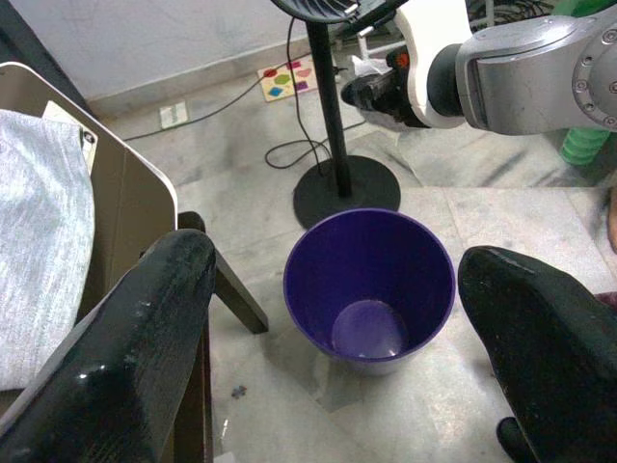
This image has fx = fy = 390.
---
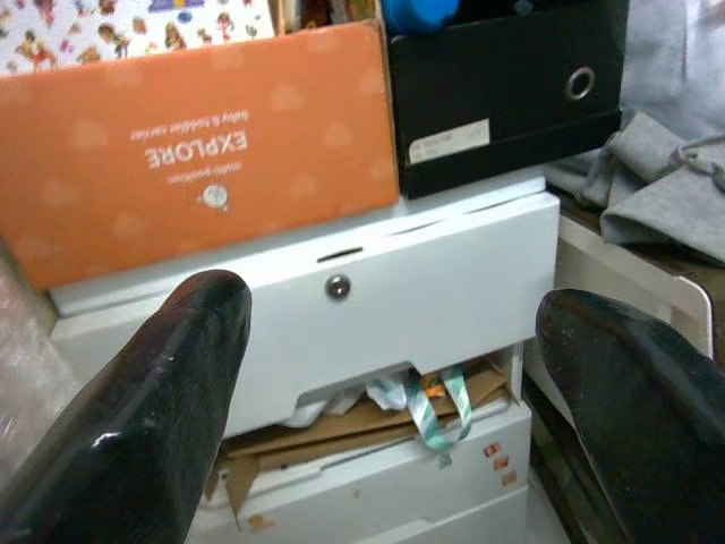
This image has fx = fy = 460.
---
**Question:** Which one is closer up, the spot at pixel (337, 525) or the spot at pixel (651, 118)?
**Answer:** The spot at pixel (651, 118) is closer.

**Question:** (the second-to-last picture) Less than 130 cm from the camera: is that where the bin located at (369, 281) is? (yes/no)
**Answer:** yes

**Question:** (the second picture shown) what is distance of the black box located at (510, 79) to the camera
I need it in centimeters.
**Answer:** Its depth is about 33.3 cm.

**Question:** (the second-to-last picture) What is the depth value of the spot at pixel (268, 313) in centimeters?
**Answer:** Approximately 92.3 cm.

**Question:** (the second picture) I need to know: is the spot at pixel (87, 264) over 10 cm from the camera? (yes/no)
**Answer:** yes

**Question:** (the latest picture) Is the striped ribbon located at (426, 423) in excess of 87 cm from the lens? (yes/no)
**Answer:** no

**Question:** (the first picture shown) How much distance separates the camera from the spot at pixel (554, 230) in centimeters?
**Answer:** The depth is 94.2 cm.

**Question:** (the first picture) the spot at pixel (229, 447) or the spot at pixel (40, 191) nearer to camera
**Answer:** Looks like the spot at pixel (40, 191).

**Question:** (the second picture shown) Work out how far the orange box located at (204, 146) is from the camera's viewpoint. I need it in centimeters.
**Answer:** It's 29.6 cm away.

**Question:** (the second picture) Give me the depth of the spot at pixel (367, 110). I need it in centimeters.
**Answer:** The camera is 31.5 cm from the spot at pixel (367, 110).

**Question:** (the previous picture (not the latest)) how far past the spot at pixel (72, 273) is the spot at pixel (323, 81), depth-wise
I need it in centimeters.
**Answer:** Roughly 55.9 cm.

